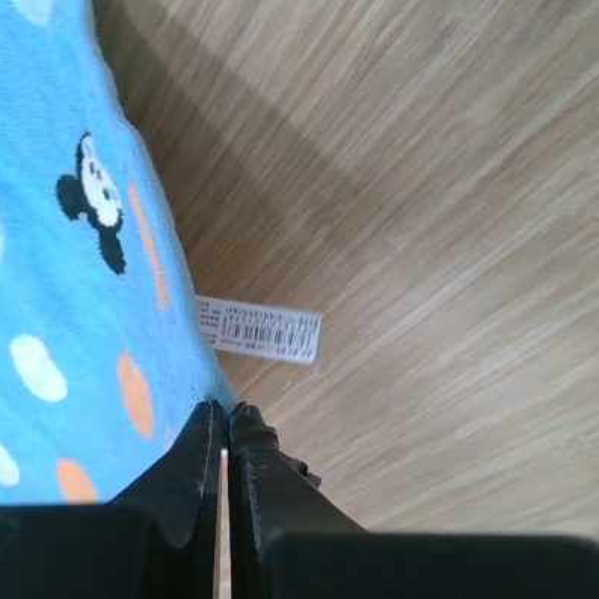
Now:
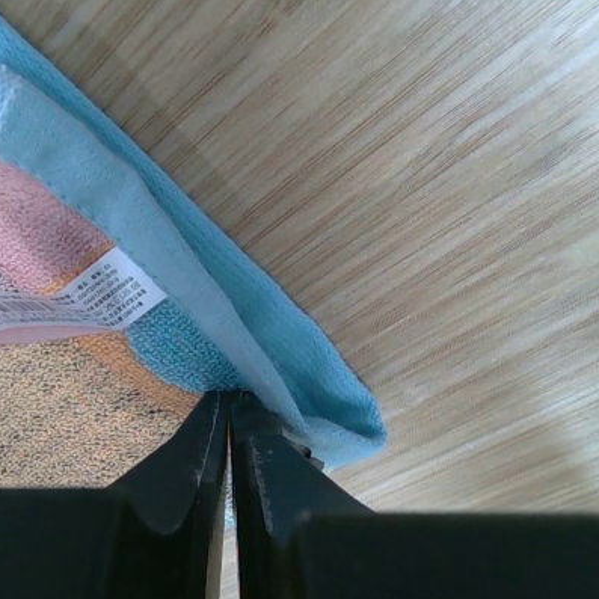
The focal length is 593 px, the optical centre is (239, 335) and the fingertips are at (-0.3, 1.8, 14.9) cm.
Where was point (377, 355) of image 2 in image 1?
[362, 213]
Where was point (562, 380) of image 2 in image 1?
[500, 221]
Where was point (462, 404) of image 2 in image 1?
[431, 250]
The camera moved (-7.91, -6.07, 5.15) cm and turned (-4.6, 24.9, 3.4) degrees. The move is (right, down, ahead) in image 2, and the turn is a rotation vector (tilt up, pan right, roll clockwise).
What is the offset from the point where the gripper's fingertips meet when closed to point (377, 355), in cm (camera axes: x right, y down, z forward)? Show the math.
In image 1: (362, 213)
Lens distortion: small
With the camera's turn undone = (362, 213) rotated by (4.6, -24.9, -3.4) degrees = (91, 161)
Disparity in x = 91 - 377 = -286 px
Pixels from centre = 91 - 239 = -148 px
Depth = (focal length * move right - pixels from centre * move ahead) / disparity = (593 * (-7.91) - (-148) * 5.15) / (-286) = (-4690.63 - (-762.2)) / (-286) = -3928.43 / (-286) = 13.7 cm
Right of the camera = (x - centre x) * depth / focal length = (377 - 239) * 13.7 / 593 = 3.2 cm
Down from the camera = (y - centre y) * depth / focal length = (355 - 335) * 13.7 / 593 = 0.5 cm
From the fingertips = (right, down, depth) - fingertips = (3.2, 0.5, 13.7) - (-0.3, 1.8, 14.9) = (3.5, -1.3, -1.2) cm
Between the fingers? no
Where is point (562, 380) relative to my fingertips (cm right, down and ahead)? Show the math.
In image 1: (500, 221)
Lens distortion: small
With the camera's turn undone = (500, 221) rotated by (4.6, -24.9, -3.4) degrees = (221, 175)
Disparity in x = 221 - 562 = -341 px
Pixels from centre = 221 - 239 = -18 px
Depth = (focal length * move right - pixels from centre * move ahead) / disparity = (593 * (-7.91) - (-18) * 5.15) / (-341) = (-4690.63 - (-92.7)) / (-341) = -4597.93 / (-341) = 13.5 cm
Right of the camera = (x - centre x) * depth / focal length = (562 - 239) * 13.5 / 593 = 7.4 cm
Down from the camera = (y - centre y) * depth / focal length = (380 - 335) * 13.5 / 593 = 1.0 cm
From the fingertips = (right, down, depth) - fingertips = (7.4, 1.0, 13.5) - (-0.3, 1.8, 14.9) = (7.7, -0.8, -1.4) cm
Between the fingers? no
